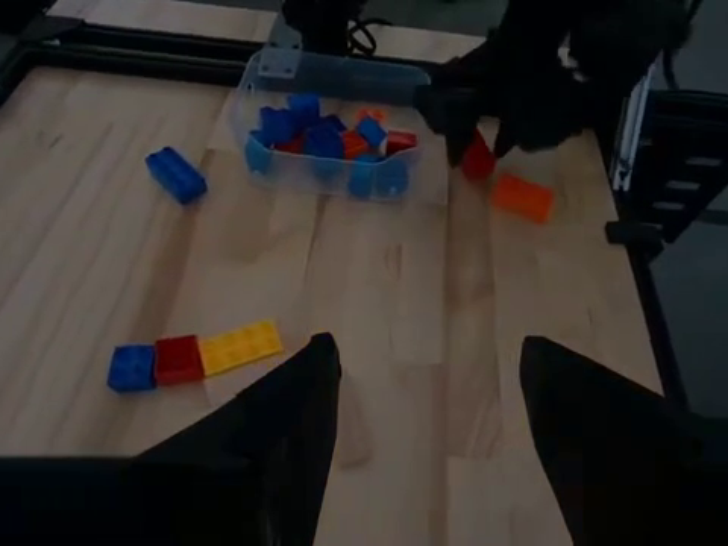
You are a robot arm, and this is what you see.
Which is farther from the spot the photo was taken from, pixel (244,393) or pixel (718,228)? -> Pixel (718,228) is the farther one.
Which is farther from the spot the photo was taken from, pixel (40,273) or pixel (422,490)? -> Pixel (40,273) is the farther one.
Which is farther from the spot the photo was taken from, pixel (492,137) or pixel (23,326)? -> Pixel (492,137) is the farther one.
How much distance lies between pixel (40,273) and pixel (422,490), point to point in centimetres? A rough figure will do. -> Around 39cm, point to point.
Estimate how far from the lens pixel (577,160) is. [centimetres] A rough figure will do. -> Its depth is about 59cm.
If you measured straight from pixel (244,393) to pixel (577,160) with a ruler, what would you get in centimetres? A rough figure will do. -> About 61cm apart.
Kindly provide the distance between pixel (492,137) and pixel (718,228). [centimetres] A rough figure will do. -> approx 154cm
